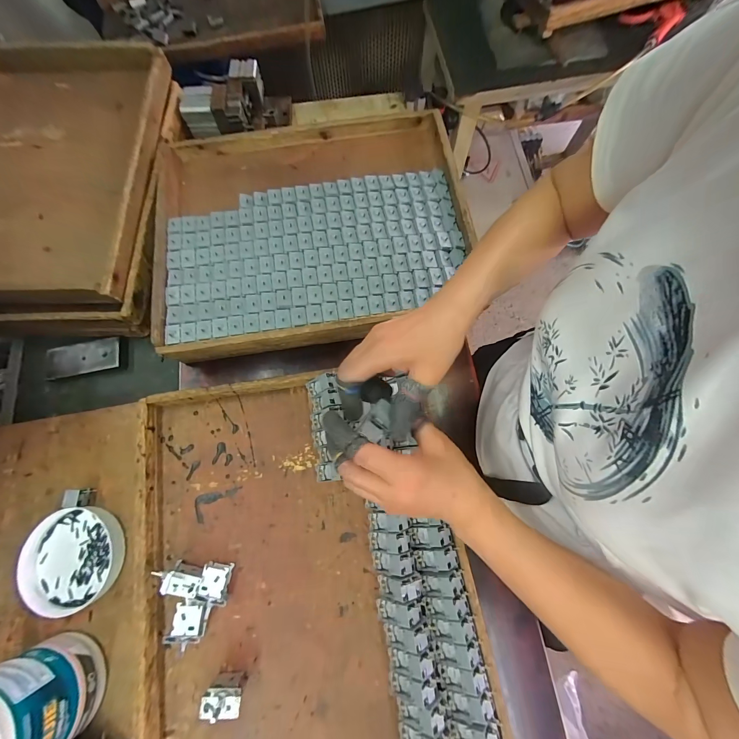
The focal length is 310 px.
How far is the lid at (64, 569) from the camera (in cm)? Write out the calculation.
Edge pixels: (66, 507), (66, 617)
Real span ≈ 14.7 cm
Apparent span = 617 - 507 = 110 px
Distance = focal length × real span / apparent span = 310 × 14.7 / 110 = 41.4 cm
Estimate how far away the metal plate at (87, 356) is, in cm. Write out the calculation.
Edge pixels: (45, 366), (120, 351)
Real span ≈ 12.8 cm
Apparent span = √((120 - 45)² + (366 - 351)²) = 76 px
Distance = focal length × real span / apparent span = 310 × 12.8 / 76 = 52.2 cm
